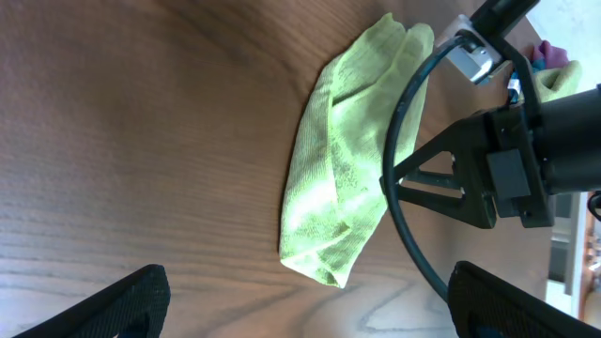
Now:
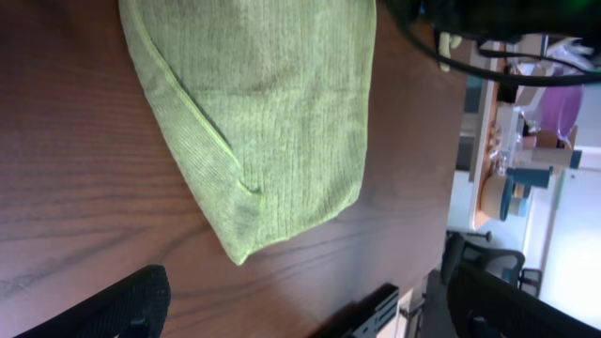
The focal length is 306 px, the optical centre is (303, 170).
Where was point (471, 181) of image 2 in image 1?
[569, 294]
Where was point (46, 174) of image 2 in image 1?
[267, 242]
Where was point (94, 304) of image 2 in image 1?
on the gripper
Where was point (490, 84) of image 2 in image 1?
[583, 190]
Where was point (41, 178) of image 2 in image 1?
[264, 245]
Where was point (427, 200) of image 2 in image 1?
hidden
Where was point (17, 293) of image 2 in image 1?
[238, 321]
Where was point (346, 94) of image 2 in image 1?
hidden
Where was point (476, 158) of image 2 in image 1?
[573, 266]
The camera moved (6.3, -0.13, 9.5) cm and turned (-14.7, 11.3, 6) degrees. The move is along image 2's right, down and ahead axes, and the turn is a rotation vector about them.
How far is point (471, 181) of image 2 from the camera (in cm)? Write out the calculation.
Match in image 1: (569, 294)
Lens distortion: small
With the camera's turn undone = (569, 294) rotated by (14.7, -11.3, -6) degrees = (473, 179)
Shift in x = 473 − 471 = 2 px, too small to triangulate
Depth ≈ 106.9 cm
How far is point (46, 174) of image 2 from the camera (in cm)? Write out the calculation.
Match in image 1: (267, 242)
Lens distortion: small
With the camera's turn undone = (267, 242) rotated by (14.7, -11.3, -6) degrees = (209, 170)
Shift in x = 209 − 46 = 163 px
Pixels from centre = 209 − 303 = -94 px
Depth = (focal length × move right − pixels from centre × move ahead) ÷ shift = (306 × 6.3 − (-94) × 9.5) ÷ 163 = (1927.8 − (-893)) ÷ 163 = 2820.8 ÷ 163 = 17.3 cm
